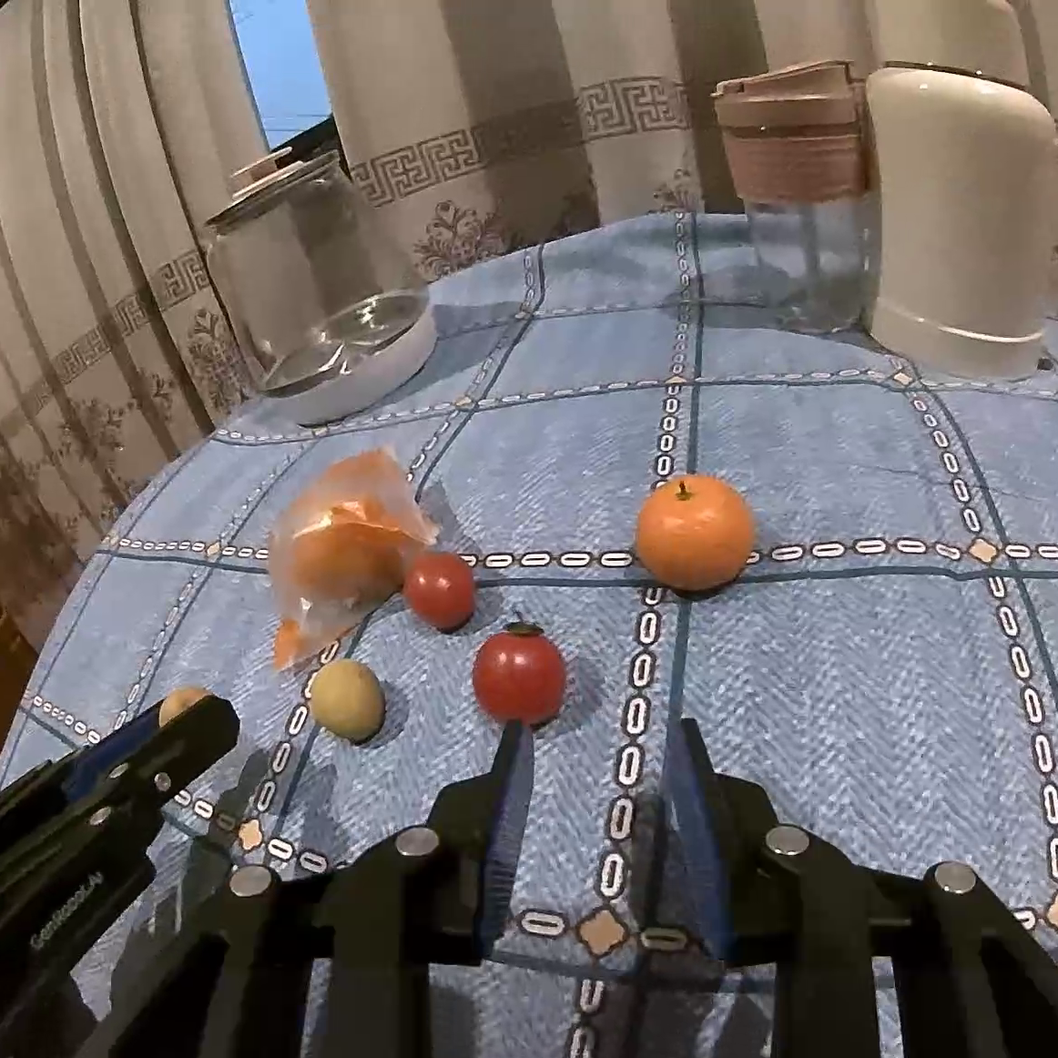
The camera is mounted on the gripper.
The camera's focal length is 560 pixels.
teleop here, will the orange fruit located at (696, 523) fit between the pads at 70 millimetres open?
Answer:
yes
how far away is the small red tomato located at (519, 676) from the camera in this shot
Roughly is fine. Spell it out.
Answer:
one hundred sixty-one millimetres
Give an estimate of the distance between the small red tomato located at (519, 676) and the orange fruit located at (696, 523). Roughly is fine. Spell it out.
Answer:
seventy-three millimetres
